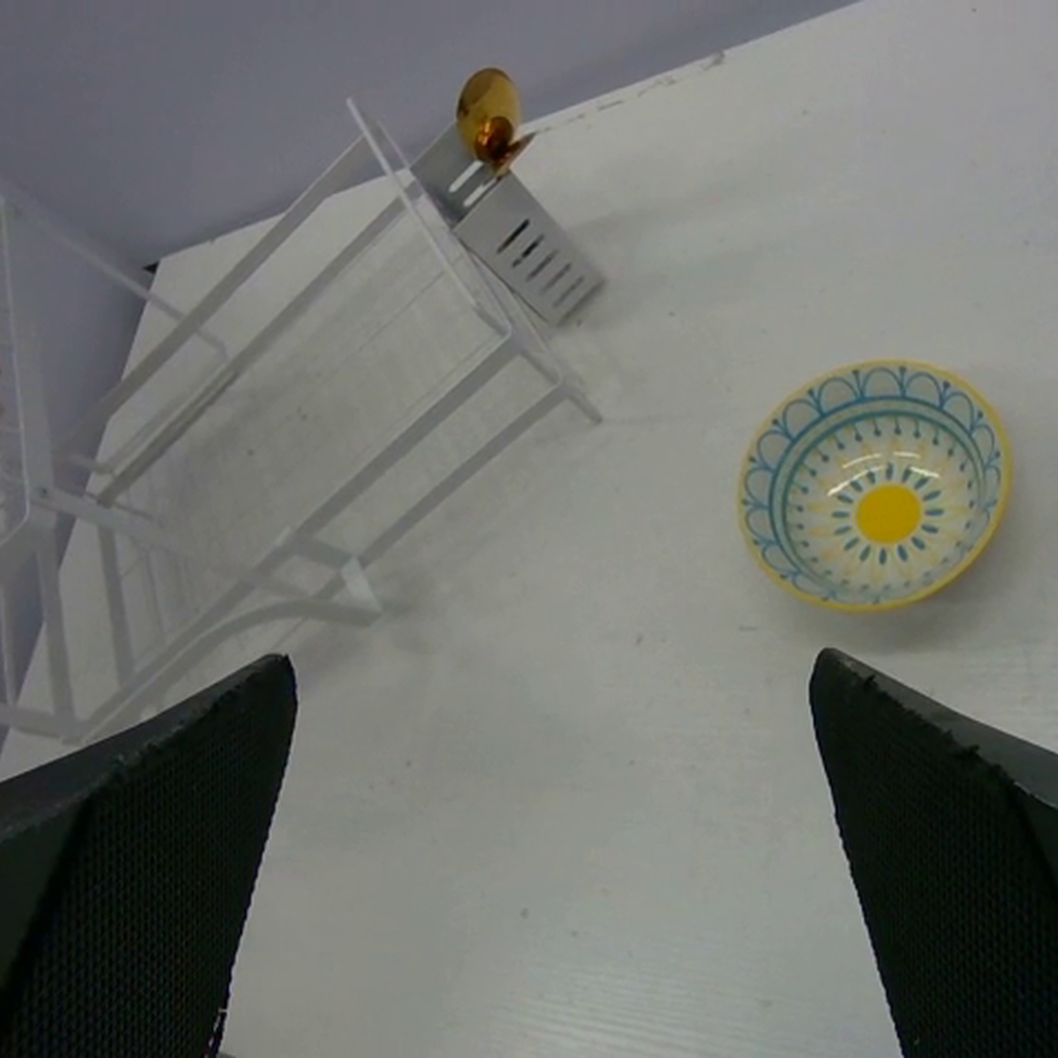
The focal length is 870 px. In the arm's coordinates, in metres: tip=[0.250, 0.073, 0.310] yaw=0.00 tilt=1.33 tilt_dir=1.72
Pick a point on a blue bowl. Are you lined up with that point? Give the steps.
Blue bowl: at (876, 481)
Spot straight below the gripper: (912, 813)
Offset right in the picture: about 0.010 m, ignoring height (the point only appears left of the landing spot because of the viewpoint)
Offset up in the picture: about 0.155 m
Picture right, in the arm's axes = (cos(yaw), sin(yaw)) = (cos(0.00), sin(0.00)) = (1.000, 0.000)
Picture up, in the arm's axes = (-sin(yaw), cos(yaw)) = (0.000, 1.000)
Move = offset right * picture right + offset up * picture up = 0.010 * (1.000, 0.000) + 0.155 * (0.000, 1.000) = (0.010, 0.155) m
Target = tip + move = (0.250, 0.073) + (0.010, 0.155) = (0.260, 0.228) m
Length of the move = sqrt(0.010^2 + 0.155^2) = 0.155 m
Lined up (within 0.02 m)? 0.155 >= 0.02, so no
